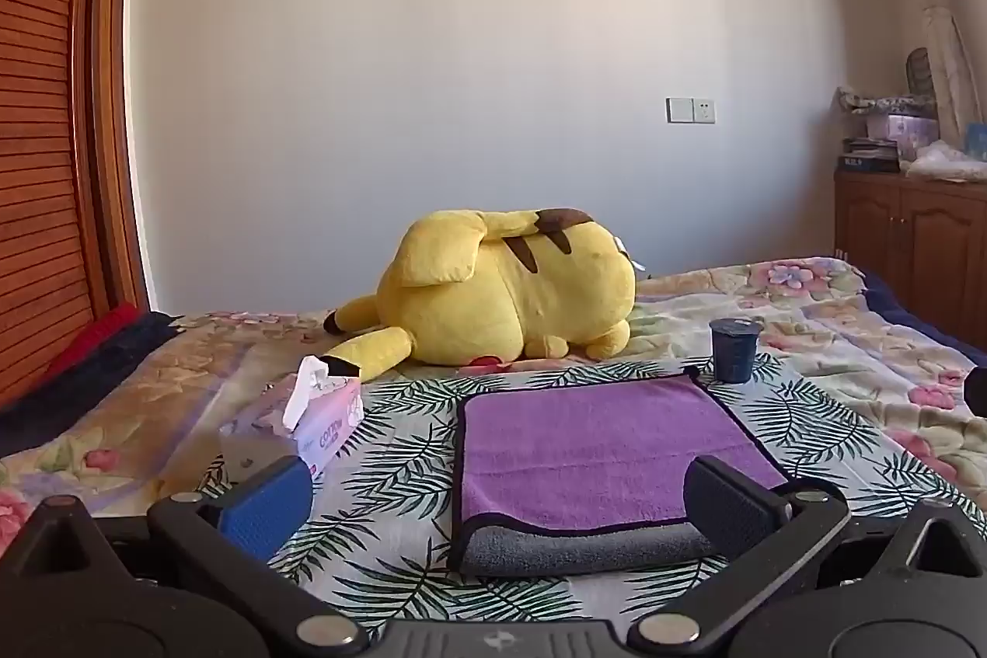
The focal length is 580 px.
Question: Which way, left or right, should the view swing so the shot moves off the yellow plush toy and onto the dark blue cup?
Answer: right

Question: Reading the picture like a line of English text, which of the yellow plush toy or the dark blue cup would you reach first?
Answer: the yellow plush toy

